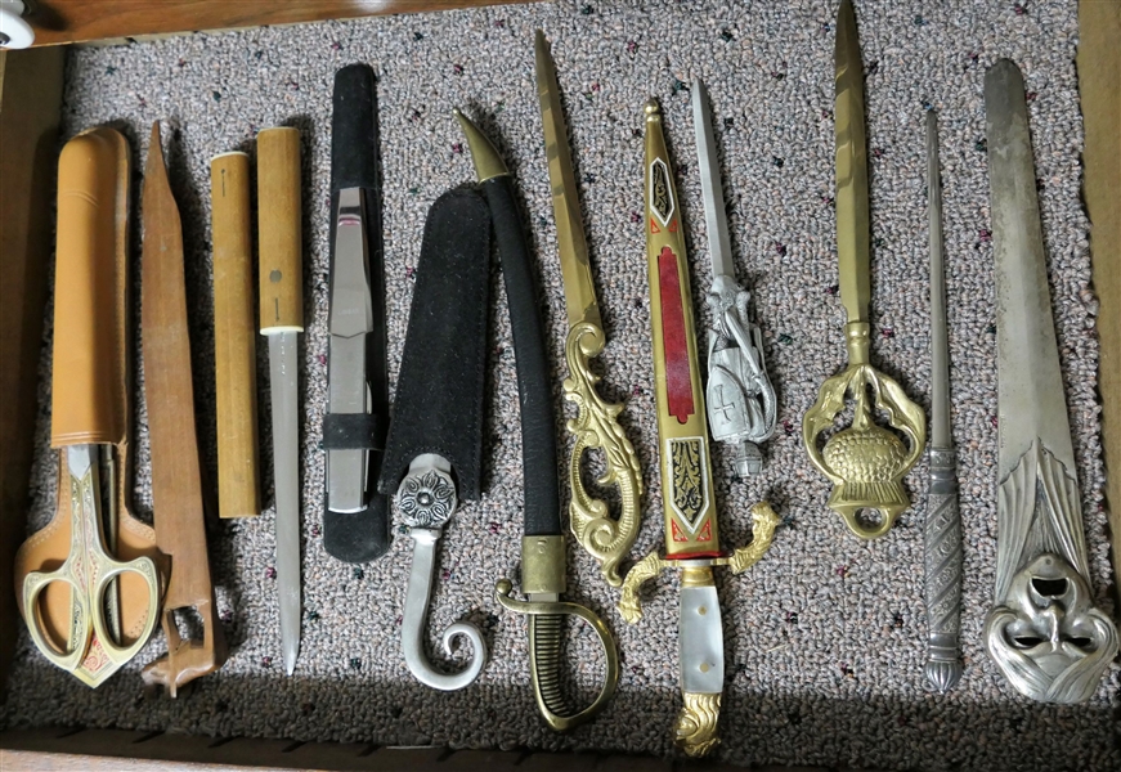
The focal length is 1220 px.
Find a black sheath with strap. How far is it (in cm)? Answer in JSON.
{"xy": [354, 327], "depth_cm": 48.2}
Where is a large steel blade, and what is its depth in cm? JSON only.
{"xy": [1019, 284], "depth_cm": 44.9}
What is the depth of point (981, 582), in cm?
44.8
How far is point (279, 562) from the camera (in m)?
0.484
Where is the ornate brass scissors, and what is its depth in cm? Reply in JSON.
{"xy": [88, 580], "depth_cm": 48.3}
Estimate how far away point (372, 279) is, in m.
0.489
